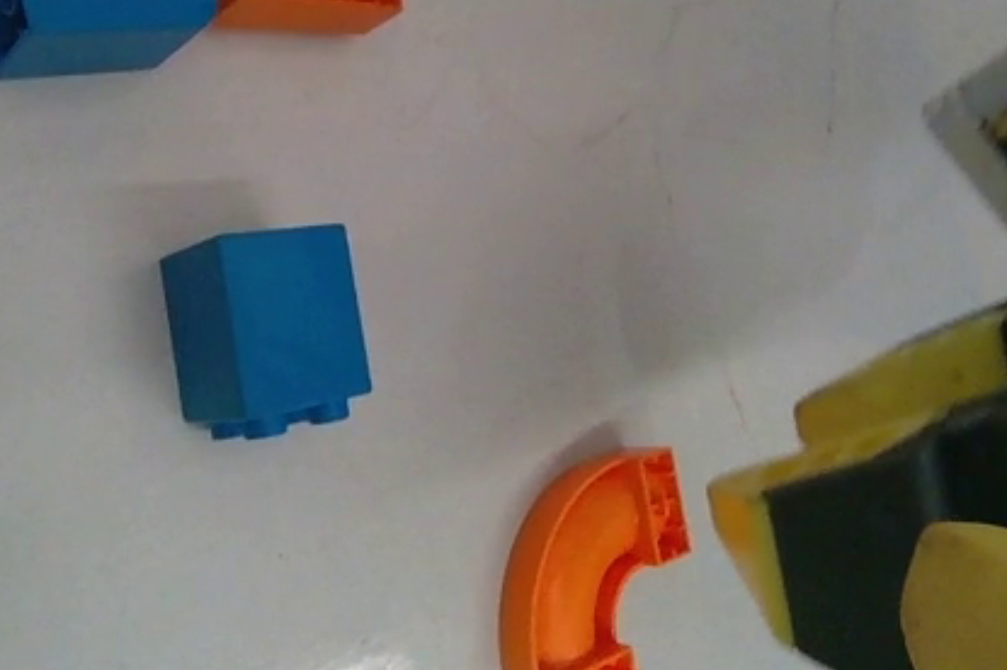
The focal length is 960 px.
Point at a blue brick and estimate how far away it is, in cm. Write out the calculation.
Pixel: (260, 302)
Edge pixels: (250, 233), (283, 431)
Apparent size = √((283 − 250)² + (431 − 233)²) = 201 px
Physical size ≈ 4.2 cm
Depth = focal length × physical size / apparent size = 960 × 4.2 / 201 = 20.1 cm
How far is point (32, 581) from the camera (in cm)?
19.1
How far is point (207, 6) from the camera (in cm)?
20.4
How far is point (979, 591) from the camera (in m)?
0.081
